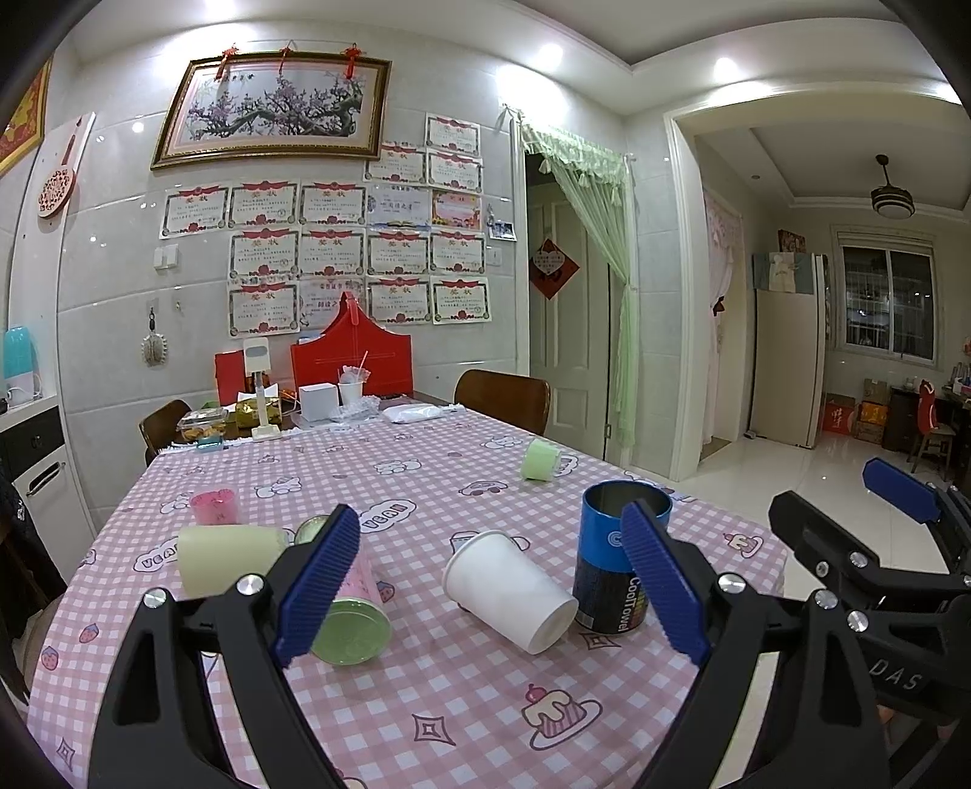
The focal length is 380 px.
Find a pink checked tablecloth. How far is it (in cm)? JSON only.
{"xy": [425, 698], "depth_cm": 19.0}
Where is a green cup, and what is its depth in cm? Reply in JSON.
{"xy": [540, 459], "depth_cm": 52.9}
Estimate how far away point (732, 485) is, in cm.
199.3
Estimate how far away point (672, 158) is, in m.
1.727
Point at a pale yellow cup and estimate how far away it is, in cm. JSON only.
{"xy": [227, 555], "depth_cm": 23.6}
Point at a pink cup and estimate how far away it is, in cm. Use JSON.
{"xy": [212, 507], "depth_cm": 30.7}
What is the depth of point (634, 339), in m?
2.205
